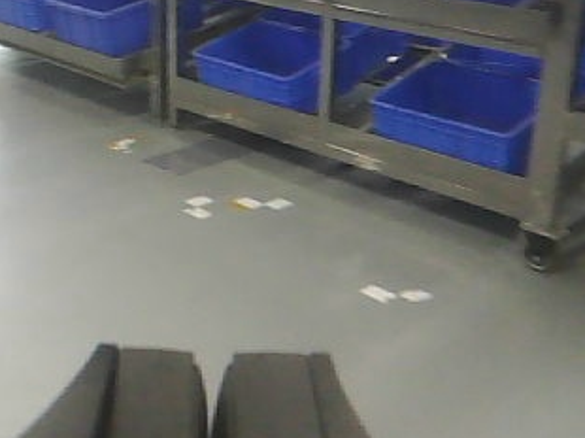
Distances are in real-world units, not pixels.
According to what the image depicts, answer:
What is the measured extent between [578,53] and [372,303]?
0.72 metres

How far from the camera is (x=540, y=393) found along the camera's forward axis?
5.893 ft

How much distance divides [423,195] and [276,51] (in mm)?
775

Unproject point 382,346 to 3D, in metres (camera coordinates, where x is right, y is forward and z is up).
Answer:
(0.179, 1.919, -0.257)

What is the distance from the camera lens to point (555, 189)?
7.394 feet

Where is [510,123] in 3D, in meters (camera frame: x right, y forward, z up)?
(0.593, 2.639, 0.263)

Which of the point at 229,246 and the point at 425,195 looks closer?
the point at 229,246

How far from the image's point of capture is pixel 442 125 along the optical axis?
244.8cm

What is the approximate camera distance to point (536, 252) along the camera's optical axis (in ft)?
7.48

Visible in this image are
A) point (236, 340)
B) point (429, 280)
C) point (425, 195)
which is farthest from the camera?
point (425, 195)

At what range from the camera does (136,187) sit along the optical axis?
2.65 m

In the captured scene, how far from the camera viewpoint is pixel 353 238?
239.2cm

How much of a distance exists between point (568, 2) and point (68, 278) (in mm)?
1275

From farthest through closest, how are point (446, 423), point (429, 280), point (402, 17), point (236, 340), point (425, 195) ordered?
point (425, 195) → point (402, 17) → point (429, 280) → point (236, 340) → point (446, 423)

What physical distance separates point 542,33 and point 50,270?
49.71 inches

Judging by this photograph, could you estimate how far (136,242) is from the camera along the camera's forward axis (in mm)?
2327

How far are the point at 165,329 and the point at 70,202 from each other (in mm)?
736

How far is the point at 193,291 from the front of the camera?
210.7 cm

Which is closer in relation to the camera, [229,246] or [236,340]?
[236,340]

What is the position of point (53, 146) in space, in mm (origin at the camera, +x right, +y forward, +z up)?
(-769, 2943, 235)

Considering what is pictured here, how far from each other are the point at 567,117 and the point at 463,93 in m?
0.55

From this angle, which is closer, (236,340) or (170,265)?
(236,340)

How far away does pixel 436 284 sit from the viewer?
2187 millimetres
